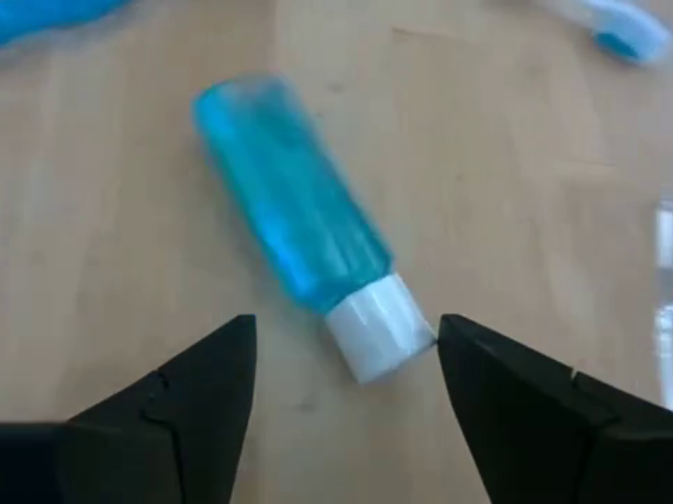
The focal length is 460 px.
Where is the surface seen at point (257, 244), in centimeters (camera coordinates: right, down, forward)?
(-2.3, -0.2, 13.0)

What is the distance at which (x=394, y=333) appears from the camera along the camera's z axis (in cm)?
10.8

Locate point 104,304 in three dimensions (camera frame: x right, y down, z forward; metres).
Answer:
(-0.059, 0.013, 0.111)

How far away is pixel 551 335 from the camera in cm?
14.5

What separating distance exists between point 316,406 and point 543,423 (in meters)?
0.060

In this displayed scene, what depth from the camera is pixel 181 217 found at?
0.127 m

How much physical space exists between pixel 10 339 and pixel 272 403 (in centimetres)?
6.5

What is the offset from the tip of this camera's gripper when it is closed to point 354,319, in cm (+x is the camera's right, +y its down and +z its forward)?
(0.2, -0.3, -0.1)

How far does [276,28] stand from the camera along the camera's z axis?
0.171 m

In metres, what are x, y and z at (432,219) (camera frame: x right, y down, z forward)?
(0.031, -0.011, 0.152)

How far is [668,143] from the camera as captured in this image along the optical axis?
0.205 metres

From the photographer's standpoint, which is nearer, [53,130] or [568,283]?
[53,130]

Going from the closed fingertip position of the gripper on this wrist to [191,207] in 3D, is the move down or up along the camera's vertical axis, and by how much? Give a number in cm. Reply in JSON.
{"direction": "up", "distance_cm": 3.2}

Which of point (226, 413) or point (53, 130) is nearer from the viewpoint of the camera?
point (226, 413)

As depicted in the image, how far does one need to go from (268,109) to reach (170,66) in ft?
0.165

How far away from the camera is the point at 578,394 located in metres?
0.069

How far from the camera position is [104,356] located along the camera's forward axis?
0.106m

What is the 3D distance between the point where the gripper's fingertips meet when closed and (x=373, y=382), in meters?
0.022

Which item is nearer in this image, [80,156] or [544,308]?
[80,156]

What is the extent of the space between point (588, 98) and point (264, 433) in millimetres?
193

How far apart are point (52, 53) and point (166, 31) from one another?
3.8 centimetres

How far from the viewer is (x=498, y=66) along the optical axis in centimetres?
19.7

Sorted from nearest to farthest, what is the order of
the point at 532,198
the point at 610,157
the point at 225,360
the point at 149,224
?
the point at 225,360, the point at 149,224, the point at 532,198, the point at 610,157

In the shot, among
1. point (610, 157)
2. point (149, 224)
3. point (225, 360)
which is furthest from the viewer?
point (610, 157)

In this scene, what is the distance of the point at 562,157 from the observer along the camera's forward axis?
0.183 meters

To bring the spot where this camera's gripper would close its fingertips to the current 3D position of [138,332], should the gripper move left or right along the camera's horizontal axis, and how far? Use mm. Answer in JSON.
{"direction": "left", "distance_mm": 53}
